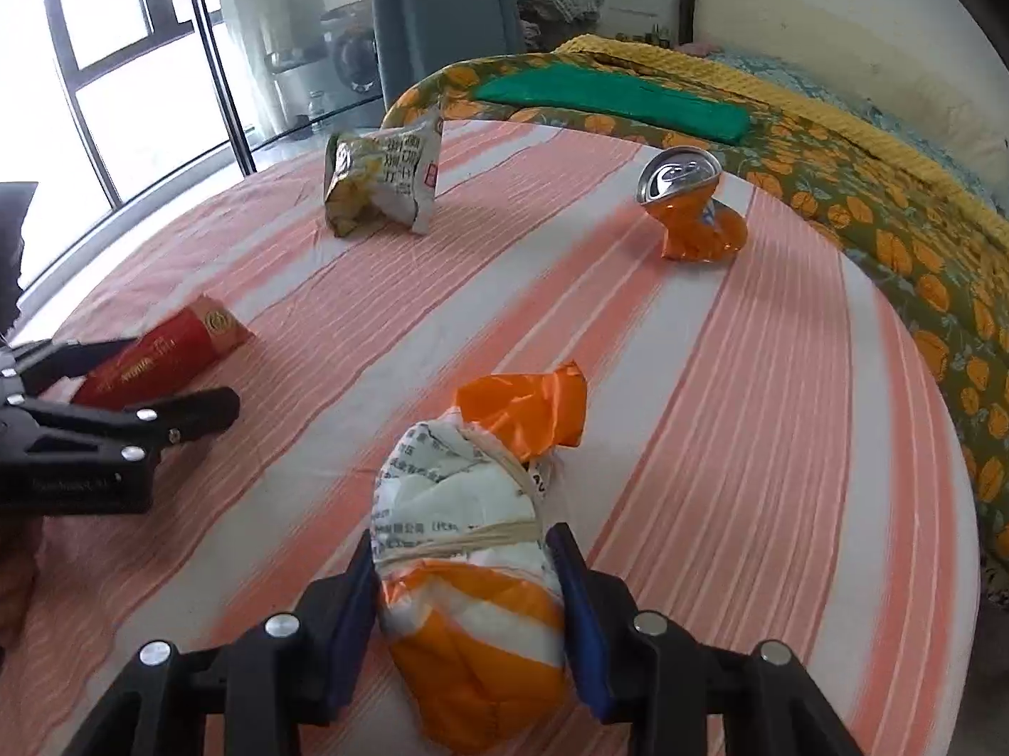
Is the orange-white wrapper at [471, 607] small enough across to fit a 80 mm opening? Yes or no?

yes

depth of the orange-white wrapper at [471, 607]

about 87 mm

